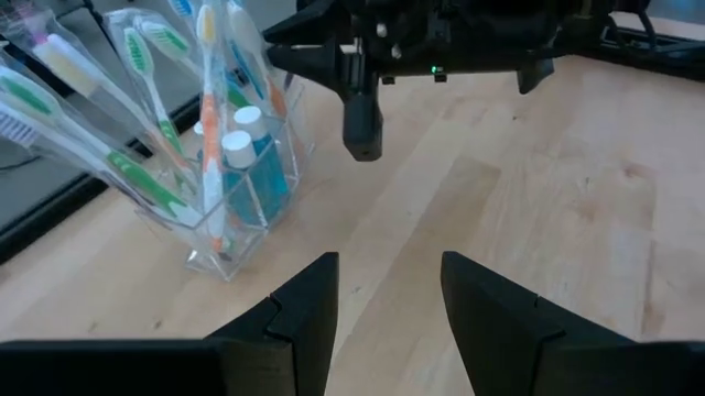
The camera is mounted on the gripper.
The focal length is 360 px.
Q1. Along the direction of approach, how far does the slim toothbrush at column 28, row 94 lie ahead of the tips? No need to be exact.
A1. 4 inches

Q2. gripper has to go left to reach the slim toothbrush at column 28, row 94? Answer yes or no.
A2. Yes

